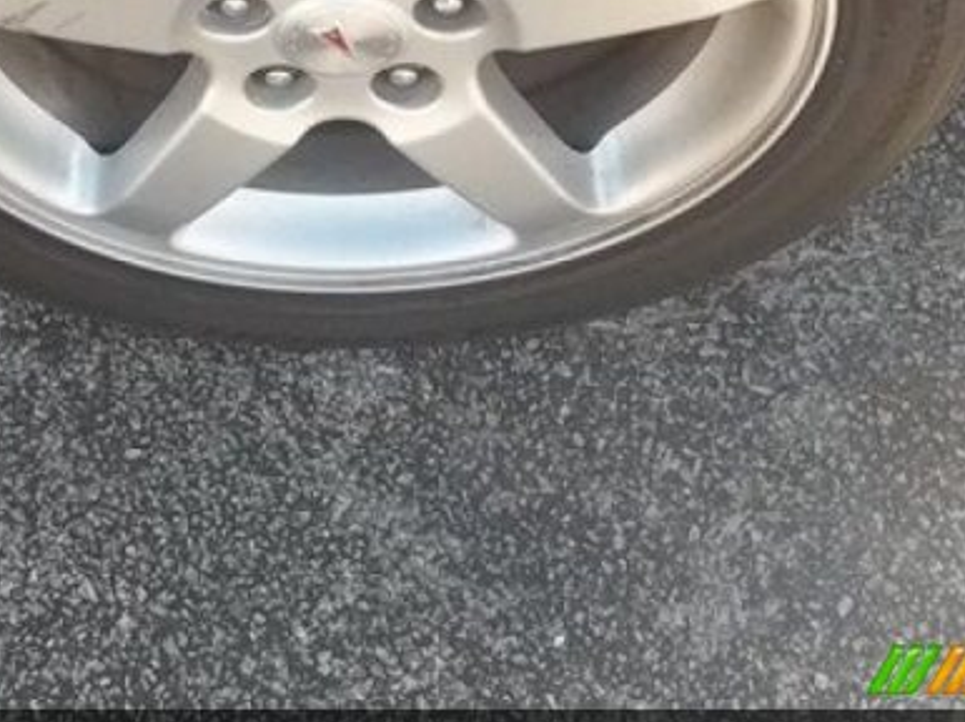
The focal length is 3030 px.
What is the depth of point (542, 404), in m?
1.752
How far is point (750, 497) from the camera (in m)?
1.719
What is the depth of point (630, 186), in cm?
164.5
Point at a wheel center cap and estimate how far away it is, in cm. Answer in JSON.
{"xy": [342, 36], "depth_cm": 157.5}
